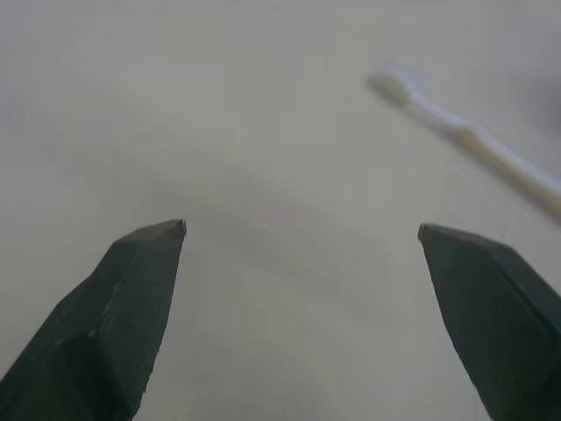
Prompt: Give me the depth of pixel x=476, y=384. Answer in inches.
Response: 2.9

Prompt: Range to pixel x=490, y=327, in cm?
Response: 6.8

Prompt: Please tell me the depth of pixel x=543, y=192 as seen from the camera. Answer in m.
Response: 0.202

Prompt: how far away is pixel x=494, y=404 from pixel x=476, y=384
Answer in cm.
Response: 0.6

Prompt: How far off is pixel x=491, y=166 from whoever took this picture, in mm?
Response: 207

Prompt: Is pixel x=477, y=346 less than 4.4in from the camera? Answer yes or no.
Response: yes

